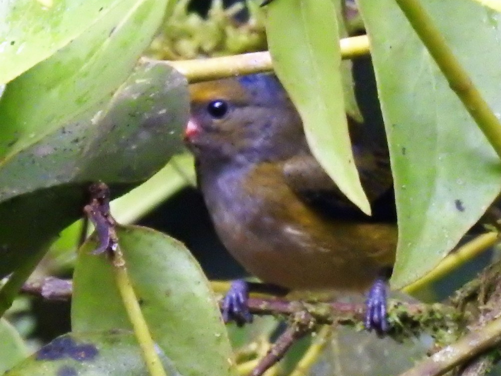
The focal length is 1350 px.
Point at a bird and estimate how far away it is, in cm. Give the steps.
Pixel: (288, 197)
Opposite edges: (193, 84), (387, 329)
Apparent size = √((387 − 193)² + (329 − 84)²) = 313 px
Real size ≈ 7.3 cm
Depth = focal length × real size ÷ apparent size = 1350 × 7.3 ÷ 313 = 31.5 cm
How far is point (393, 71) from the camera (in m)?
0.20
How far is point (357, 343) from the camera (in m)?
0.29
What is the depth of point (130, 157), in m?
0.20
